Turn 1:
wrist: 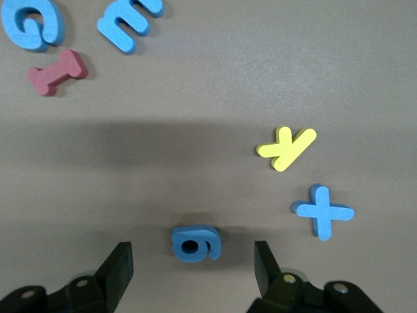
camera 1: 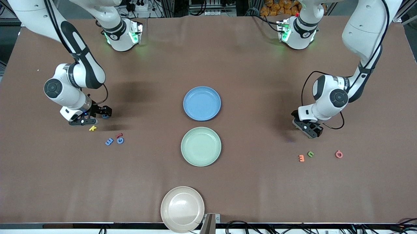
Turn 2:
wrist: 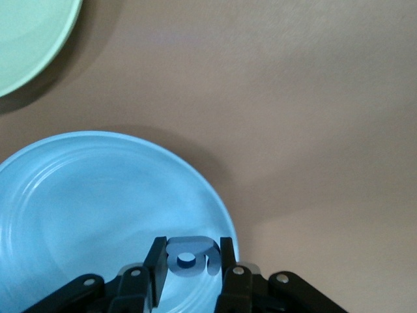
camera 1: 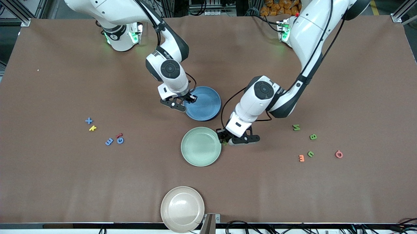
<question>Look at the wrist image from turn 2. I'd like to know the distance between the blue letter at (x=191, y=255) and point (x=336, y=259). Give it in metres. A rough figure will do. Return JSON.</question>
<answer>{"result_m": 0.15}</answer>
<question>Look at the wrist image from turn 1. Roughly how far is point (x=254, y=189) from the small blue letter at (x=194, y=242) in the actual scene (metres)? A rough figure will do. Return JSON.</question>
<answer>{"result_m": 0.06}</answer>
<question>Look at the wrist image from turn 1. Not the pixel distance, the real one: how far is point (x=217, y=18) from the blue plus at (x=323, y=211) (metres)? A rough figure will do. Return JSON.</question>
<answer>{"result_m": 0.14}</answer>
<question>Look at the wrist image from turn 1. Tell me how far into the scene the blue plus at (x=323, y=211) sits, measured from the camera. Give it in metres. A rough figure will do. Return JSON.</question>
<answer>{"result_m": 0.16}</answer>
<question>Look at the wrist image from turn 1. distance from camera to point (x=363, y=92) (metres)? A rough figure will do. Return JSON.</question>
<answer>{"result_m": 0.16}</answer>
